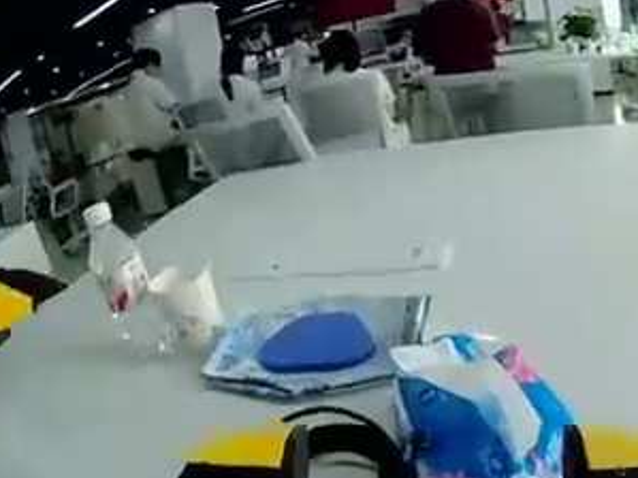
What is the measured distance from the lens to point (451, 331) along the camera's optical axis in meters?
0.398

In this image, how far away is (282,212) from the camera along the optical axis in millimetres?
866

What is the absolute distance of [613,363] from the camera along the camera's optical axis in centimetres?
28.8

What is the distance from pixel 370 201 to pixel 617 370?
21.75 inches

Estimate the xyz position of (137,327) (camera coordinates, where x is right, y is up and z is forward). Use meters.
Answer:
(-0.213, -0.100, 0.487)

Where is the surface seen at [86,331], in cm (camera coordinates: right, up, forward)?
(-37.2, -14.2, 63.3)

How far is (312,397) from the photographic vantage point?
374 millimetres

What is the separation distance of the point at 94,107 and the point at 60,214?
1.023 m

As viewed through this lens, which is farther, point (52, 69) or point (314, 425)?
point (52, 69)

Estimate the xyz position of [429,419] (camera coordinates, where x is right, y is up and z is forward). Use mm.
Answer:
(69, -120, 276)

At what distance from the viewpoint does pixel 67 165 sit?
13.116ft

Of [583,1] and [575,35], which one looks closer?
[575,35]

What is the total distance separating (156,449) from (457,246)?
0.415m

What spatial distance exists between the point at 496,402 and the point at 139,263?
39.8 cm

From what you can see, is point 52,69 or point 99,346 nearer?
point 99,346

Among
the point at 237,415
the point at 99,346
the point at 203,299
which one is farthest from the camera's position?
the point at 99,346

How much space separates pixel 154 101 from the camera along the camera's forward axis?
3.031 m

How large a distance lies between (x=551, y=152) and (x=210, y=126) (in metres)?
0.923

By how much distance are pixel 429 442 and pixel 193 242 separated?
693 millimetres

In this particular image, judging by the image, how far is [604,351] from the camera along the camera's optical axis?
0.303 meters

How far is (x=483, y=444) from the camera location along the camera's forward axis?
0.763ft

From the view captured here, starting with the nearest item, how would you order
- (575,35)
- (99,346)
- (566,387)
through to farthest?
(566,387), (99,346), (575,35)

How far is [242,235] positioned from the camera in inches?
32.17
